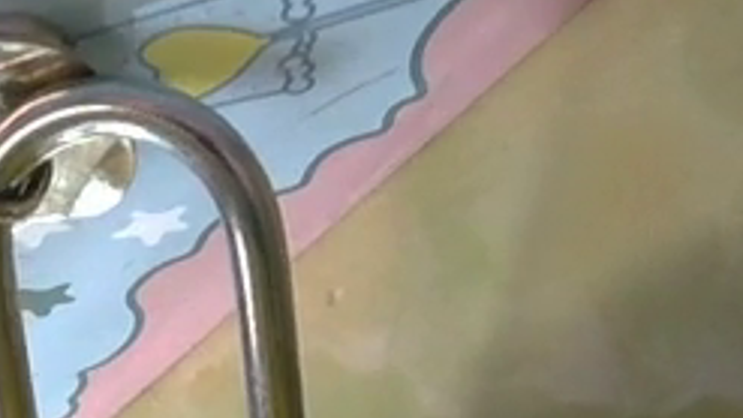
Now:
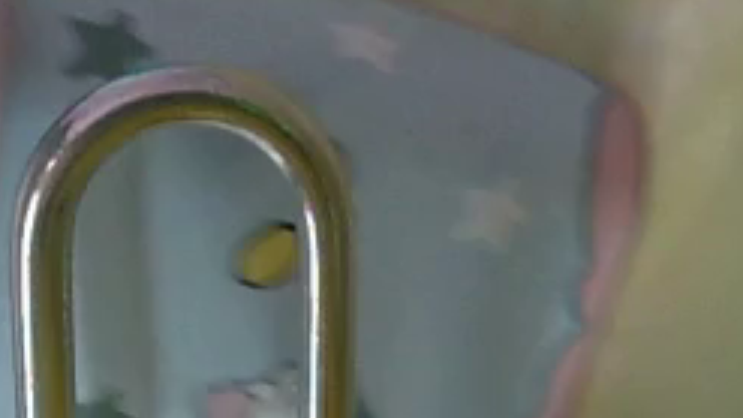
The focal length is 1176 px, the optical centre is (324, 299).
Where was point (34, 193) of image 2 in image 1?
moved
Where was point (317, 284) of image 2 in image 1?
moved
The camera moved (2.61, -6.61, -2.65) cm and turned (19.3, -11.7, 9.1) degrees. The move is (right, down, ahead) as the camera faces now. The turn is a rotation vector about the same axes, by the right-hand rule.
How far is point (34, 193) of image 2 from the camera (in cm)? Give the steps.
Same point in image 1: it moved, so can't triangulate
Estimated depth ≈ 8.0 cm
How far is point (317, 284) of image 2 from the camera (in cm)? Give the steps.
Same point in image 1: it moved, so can't triangulate
Estimated depth ≈ 8.7 cm
